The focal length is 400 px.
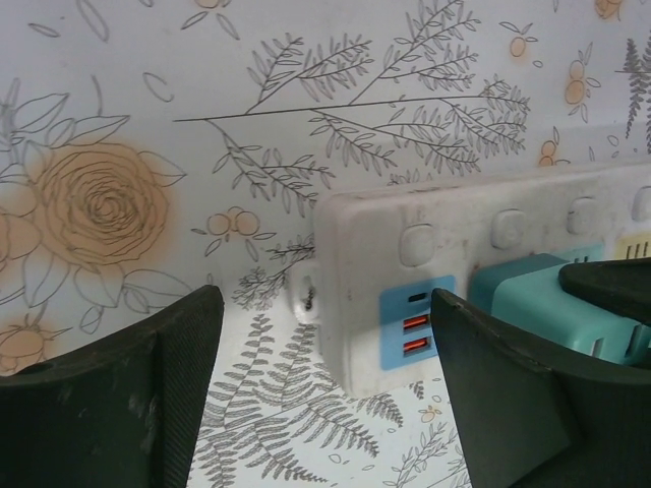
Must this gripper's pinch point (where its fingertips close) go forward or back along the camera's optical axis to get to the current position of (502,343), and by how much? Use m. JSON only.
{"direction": "back", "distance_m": 0.059}

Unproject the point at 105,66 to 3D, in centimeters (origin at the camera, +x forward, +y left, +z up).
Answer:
(12.2, 6.7, 5.5)

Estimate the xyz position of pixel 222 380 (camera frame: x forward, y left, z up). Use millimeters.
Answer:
(163, 41, -56)

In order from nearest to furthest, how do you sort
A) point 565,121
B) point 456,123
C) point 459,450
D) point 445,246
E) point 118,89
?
point 118,89 → point 445,246 → point 456,123 → point 565,121 → point 459,450

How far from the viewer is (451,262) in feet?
0.500

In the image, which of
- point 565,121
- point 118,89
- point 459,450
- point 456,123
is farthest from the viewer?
point 459,450

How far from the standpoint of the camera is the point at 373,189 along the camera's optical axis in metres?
0.166

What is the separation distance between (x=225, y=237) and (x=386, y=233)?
0.059 m

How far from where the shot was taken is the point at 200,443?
6.58 inches

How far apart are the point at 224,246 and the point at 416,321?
79mm

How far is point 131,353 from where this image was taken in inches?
3.29

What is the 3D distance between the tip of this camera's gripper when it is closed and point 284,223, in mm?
32

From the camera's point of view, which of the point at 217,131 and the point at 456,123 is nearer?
the point at 217,131

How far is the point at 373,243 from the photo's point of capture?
138 millimetres

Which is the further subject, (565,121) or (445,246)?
(565,121)

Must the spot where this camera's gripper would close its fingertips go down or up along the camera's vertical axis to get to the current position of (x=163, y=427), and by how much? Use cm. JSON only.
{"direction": "down", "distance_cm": 2.5}

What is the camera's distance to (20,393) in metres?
0.051

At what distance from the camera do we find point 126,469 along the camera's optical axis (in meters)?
0.079

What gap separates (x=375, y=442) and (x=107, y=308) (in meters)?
0.145

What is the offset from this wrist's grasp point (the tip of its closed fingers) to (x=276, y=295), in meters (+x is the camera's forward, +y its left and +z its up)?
(0.013, 0.020, -0.002)

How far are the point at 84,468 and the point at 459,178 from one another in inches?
6.56

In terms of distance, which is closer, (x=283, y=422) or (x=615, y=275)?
(x=615, y=275)

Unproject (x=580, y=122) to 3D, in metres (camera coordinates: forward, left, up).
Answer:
(0.199, -0.131, 0.062)

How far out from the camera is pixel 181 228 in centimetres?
14.3

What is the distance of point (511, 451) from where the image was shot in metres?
0.084

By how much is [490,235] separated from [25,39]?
167 millimetres

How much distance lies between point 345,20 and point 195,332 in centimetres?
12.1
